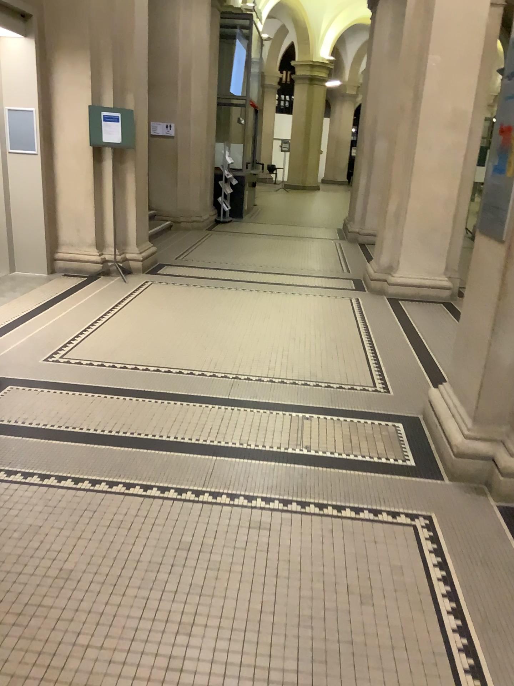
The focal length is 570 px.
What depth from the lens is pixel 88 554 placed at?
2158 millimetres

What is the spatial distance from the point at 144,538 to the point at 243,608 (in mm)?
520

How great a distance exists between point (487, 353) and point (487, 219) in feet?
2.25

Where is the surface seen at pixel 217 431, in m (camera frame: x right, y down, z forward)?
(-0.22, 0.53, 3.18)

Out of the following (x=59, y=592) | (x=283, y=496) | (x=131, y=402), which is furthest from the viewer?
(x=131, y=402)

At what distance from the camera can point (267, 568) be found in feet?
7.09

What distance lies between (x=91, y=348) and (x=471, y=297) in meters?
2.70

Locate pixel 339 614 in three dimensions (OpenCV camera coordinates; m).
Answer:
(0.29, 0.96, 1.97)

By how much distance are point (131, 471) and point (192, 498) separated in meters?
0.38

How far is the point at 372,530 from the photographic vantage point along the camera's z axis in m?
2.41

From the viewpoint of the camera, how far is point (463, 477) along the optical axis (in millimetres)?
2840

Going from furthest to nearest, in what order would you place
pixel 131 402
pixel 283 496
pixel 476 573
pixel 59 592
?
1. pixel 131 402
2. pixel 283 496
3. pixel 476 573
4. pixel 59 592

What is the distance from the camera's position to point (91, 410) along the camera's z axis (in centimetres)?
332

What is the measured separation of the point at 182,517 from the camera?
7.90 ft

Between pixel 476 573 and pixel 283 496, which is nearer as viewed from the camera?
pixel 476 573

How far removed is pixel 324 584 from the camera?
210 centimetres

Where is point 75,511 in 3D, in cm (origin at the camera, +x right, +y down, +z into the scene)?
(-76, 74, 240)

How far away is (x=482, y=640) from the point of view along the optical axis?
6.17ft

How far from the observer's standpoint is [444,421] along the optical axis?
10.0 ft

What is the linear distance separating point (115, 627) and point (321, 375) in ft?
8.09

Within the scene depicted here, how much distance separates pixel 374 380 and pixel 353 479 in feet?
4.31

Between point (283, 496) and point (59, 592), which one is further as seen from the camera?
point (283, 496)
